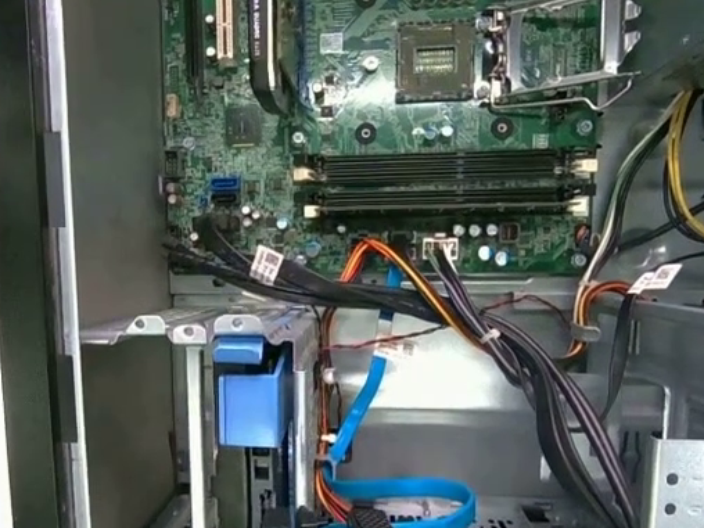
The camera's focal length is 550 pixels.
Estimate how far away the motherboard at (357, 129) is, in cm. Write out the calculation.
True size ≈ 24.6 cm
Endpoints: (165, 129), (597, 129)
Size in the image = 597 − 165 = 432 px
Depth = focal length × true size ÷ size in the image = 550 × 24.6 ÷ 432 = 31.3 cm
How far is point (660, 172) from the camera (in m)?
0.303
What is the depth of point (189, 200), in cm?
33.4
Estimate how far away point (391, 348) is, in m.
0.282
